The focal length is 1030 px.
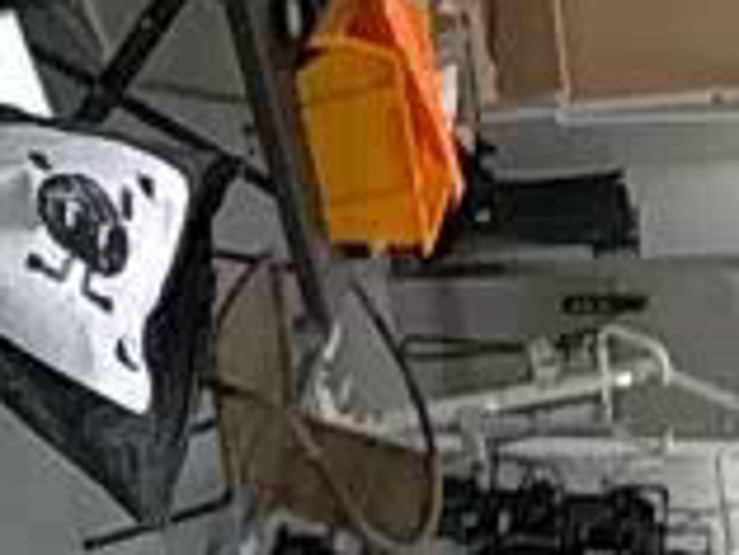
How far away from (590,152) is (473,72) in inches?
139.42

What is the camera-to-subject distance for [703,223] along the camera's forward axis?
4.961 m

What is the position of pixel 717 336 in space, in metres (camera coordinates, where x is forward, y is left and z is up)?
(5.040, -1.611, -0.266)

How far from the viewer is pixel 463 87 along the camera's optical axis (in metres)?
1.799

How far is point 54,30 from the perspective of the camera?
2147mm

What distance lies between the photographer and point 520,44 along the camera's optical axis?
3.607m

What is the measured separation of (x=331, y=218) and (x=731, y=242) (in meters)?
3.736

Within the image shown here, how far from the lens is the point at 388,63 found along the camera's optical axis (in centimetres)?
132.6

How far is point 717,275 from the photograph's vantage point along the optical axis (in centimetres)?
488.7

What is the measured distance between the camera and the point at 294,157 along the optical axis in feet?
4.555

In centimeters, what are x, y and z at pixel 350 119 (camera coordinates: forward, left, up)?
(139.2, 3.0, 21.7)

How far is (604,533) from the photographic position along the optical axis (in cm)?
297.4

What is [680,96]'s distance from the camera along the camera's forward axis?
3667 mm

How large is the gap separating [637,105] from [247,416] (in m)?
2.328

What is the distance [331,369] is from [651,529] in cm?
119.1

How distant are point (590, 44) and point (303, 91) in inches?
94.94

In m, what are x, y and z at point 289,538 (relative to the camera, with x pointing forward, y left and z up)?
(3.388, 0.273, -0.850)

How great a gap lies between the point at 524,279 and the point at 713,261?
837mm
